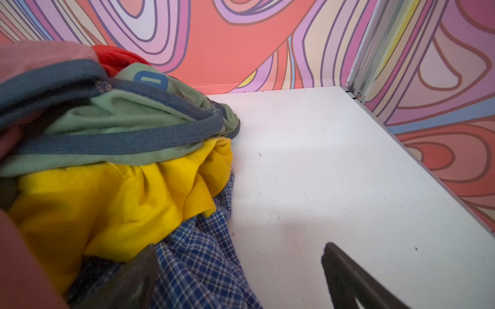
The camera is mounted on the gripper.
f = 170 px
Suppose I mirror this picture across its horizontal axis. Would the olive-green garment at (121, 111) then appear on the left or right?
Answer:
left
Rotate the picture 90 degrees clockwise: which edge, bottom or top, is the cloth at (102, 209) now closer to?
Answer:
top
